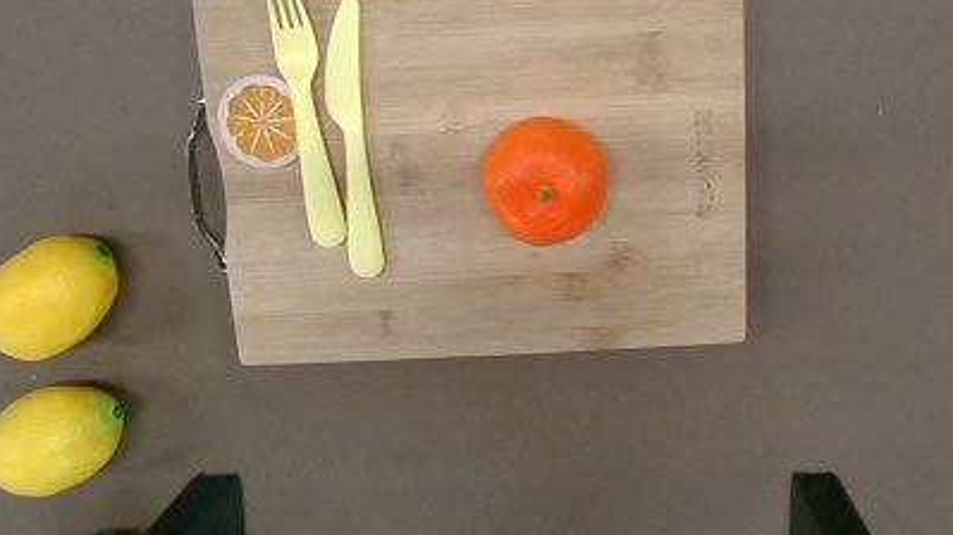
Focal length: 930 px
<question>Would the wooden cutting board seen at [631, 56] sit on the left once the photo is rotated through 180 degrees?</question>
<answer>yes</answer>
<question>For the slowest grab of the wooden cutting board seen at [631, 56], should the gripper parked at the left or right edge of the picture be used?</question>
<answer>left</answer>
